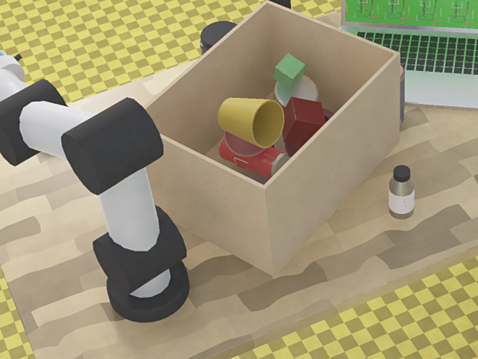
Please report the distance between the lens and the laptop @ (425,45). Round it. Say it as you would aloud.
Answer:
Two hundred thirty-nine centimetres
Can you tell how far the spot at pixel (189,54) is from the camera? Round it. Say it as you would aloud.
Answer:
Three hundred seventy-six centimetres
How long would a straight line from the cup @ (252,120) to the block @ (289,71) be? Round it. Say it as you would aloud.
Answer:
Twenty-three centimetres
Give me the depth of the cup @ (252,120). Round it. Say it as you would aloud.
Answer:
One hundred ninety-seven centimetres
